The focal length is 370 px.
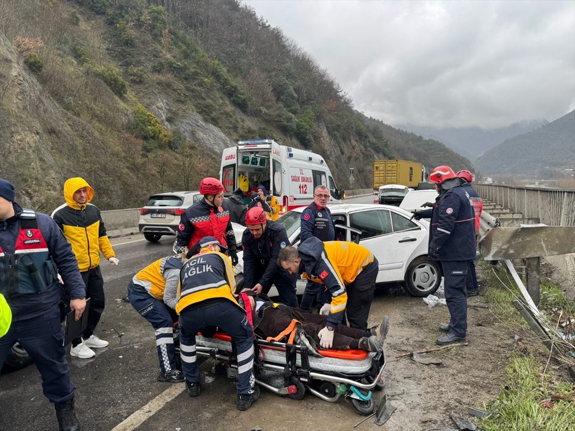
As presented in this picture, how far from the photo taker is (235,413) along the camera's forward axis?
3004 mm

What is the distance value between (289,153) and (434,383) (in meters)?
7.64

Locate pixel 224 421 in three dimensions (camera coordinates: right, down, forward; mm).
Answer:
(-482, 1590, 2885)

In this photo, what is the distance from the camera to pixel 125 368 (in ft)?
12.2

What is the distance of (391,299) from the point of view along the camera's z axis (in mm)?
5816

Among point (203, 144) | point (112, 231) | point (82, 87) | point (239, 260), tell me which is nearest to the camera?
point (239, 260)

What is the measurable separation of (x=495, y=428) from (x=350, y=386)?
1.02 metres

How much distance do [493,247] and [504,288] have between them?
1.54 metres

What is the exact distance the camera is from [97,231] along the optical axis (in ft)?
13.6

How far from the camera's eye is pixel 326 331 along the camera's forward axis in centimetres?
315

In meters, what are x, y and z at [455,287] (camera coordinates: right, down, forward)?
(1.90, 0.81, 4.22)

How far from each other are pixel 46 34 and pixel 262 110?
16892mm

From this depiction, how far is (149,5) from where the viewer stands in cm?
3203

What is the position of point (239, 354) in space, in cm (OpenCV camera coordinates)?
(-39, 113, 304)

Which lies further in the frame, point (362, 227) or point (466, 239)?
point (362, 227)

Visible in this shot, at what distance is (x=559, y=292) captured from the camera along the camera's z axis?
5.29 metres

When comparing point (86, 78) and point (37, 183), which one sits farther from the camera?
point (86, 78)

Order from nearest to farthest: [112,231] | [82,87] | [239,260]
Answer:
1. [239,260]
2. [112,231]
3. [82,87]

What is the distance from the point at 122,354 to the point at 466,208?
13.6 feet

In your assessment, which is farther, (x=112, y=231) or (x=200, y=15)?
(x=200, y=15)

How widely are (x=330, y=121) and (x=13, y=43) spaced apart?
111 feet

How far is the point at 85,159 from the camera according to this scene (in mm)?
15930

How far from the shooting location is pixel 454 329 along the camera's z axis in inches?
165
